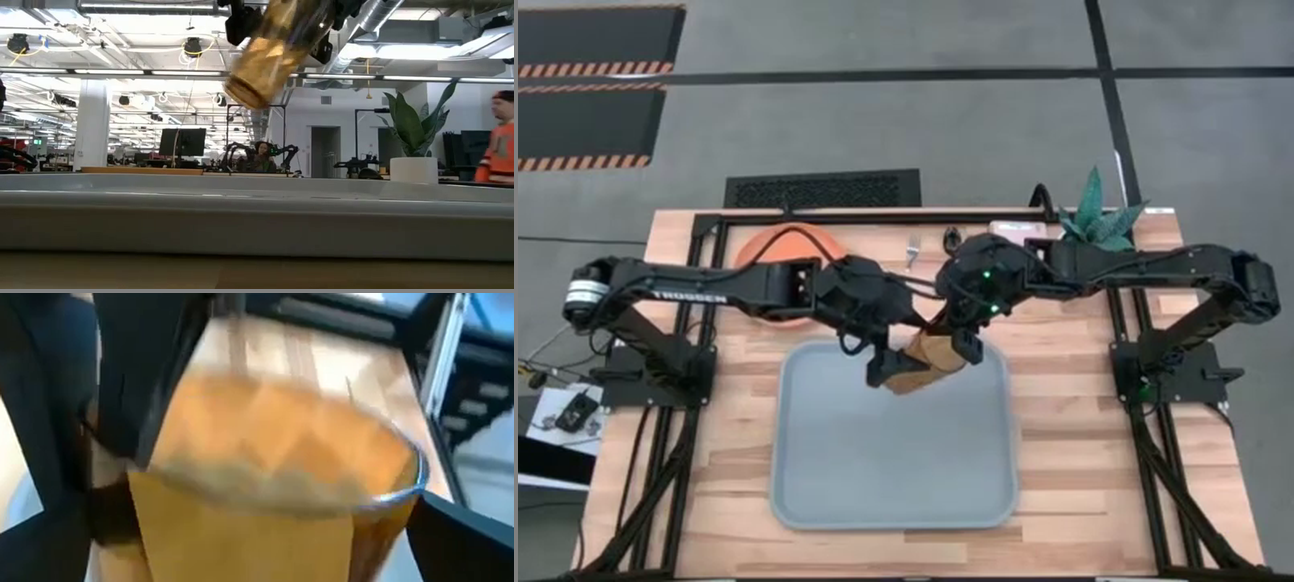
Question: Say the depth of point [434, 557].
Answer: 9.8 centimetres

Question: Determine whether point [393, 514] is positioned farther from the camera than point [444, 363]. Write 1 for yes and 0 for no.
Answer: 0

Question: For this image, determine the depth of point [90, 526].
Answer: 10.0 centimetres

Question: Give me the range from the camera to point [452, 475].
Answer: 51.2 centimetres

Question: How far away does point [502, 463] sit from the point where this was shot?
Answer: 129.3 centimetres

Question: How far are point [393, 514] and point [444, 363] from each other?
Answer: 51.3 centimetres

